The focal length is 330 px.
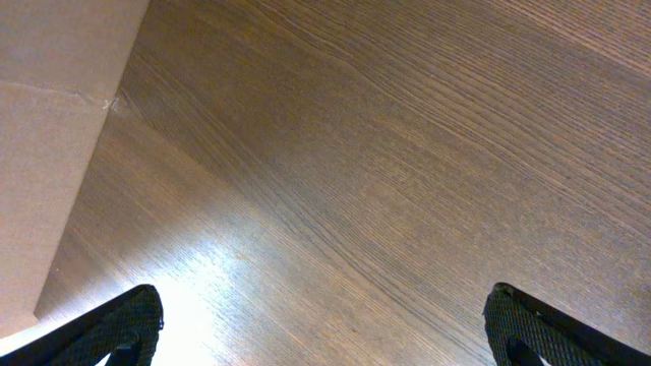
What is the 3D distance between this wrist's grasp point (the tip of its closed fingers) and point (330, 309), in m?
0.274

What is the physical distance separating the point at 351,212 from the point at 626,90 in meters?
0.244

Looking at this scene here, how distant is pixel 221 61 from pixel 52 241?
1.251 ft

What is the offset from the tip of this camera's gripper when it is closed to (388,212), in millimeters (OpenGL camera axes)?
(60, 5, -227)

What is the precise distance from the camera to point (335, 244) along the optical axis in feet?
1.125

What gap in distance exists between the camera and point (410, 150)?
0.311 m

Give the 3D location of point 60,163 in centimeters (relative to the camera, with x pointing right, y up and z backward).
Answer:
(-34.7, 2.7, -42.6)

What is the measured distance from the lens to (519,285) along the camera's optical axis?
287 mm

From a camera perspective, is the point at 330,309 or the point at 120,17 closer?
the point at 330,309

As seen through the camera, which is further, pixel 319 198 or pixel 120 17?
pixel 120 17

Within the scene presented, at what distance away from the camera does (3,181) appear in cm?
37.9

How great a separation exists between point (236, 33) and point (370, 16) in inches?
5.95

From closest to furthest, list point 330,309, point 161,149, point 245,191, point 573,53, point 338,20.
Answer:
point 573,53
point 338,20
point 330,309
point 245,191
point 161,149

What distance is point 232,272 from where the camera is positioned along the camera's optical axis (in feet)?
1.278

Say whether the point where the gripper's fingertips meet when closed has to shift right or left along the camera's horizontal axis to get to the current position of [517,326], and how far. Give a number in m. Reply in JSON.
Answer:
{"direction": "right", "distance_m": 0.048}

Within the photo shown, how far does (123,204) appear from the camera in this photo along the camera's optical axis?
44.2cm

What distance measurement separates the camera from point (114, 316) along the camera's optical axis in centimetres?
7.5

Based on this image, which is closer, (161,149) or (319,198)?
(319,198)

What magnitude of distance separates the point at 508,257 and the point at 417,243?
78mm

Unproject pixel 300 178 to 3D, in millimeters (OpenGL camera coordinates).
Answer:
(-28, 6, -351)

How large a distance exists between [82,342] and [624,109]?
34.9 centimetres

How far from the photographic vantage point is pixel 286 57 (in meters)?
0.346

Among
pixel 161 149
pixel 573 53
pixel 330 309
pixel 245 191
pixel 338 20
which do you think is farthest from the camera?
pixel 161 149

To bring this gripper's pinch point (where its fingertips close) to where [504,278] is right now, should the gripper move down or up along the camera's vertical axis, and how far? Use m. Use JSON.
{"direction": "down", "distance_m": 0.050}

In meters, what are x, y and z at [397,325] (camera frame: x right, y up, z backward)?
(0.070, -0.141, -0.327)

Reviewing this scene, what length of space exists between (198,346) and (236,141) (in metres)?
0.264

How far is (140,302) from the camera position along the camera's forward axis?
8.5 centimetres
